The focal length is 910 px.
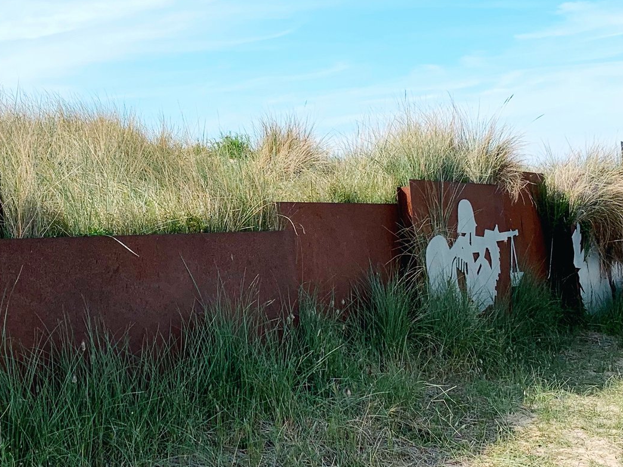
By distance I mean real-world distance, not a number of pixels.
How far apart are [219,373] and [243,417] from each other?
1.20 ft

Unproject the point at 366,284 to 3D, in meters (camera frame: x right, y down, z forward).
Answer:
(0.44, 0.41, 7.56)

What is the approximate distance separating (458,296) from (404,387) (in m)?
2.12

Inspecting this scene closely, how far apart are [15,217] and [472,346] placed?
4116mm

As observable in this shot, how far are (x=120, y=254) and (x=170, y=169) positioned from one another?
2776mm

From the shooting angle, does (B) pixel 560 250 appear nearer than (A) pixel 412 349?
No

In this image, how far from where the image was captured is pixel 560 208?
11014mm

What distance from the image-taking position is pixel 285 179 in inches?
324

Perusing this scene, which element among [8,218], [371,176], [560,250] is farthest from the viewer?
[560,250]

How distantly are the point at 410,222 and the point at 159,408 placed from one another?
11.9ft

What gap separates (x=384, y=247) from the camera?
7910mm

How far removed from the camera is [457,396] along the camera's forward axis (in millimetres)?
6574

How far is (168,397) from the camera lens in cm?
517

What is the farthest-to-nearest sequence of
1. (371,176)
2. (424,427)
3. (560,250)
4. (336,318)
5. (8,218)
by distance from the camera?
(560,250) → (371,176) → (336,318) → (424,427) → (8,218)

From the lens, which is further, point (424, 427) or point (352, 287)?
point (352, 287)

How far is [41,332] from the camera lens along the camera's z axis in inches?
190

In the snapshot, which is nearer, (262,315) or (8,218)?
(8,218)

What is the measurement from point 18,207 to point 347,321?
9.99 ft

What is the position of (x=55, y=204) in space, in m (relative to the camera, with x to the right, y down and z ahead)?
(-1.49, -0.17, 5.18)

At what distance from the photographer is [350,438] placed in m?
5.37

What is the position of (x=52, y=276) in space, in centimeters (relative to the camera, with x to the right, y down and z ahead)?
(-142, 24, 492)

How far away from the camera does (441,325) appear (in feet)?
24.6

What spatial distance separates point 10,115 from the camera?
8689 mm
